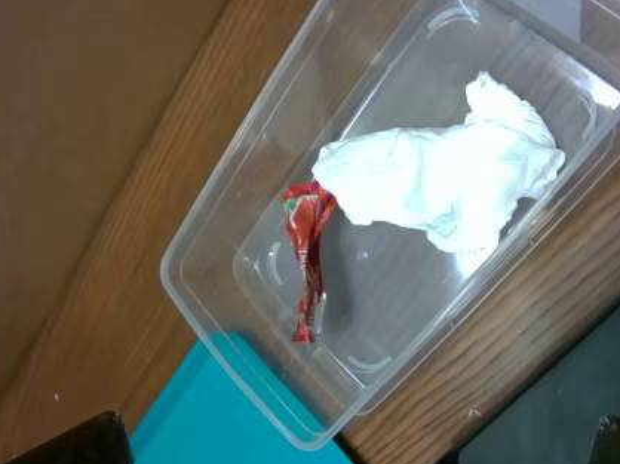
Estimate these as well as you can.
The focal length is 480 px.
distance left right from fingers to the white tissue?
a. 56 millimeters right b. 56 millimeters left
Answer: a
How much approach distance remains between the fingertips and the white tissue?
a. 260 millimeters b. 142 millimeters
Answer: a
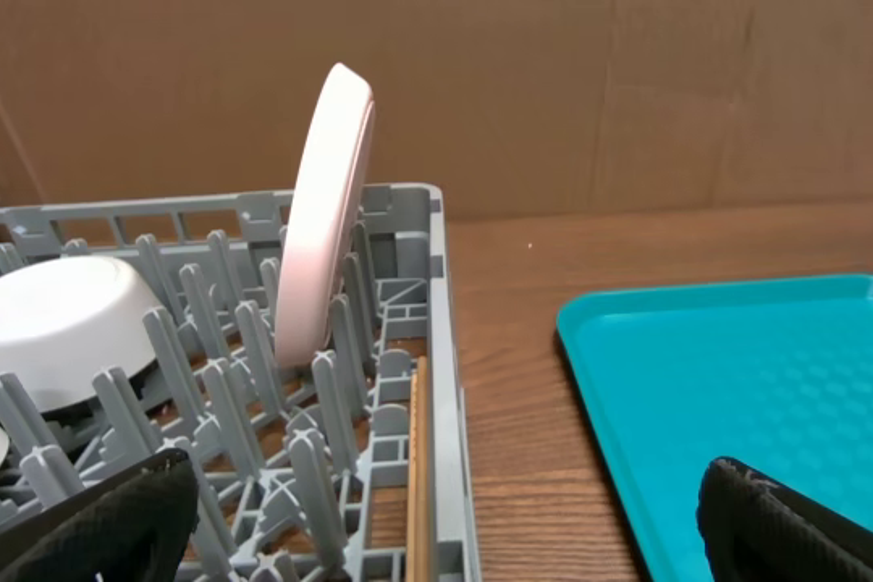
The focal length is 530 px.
distance left right from fingers to the teal tray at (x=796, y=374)?
a. 234 millimeters left b. 234 millimeters right
Answer: b
How much approach distance remains between the fingertips and the teal tray?
a. 223 millimeters b. 124 millimeters
Answer: a
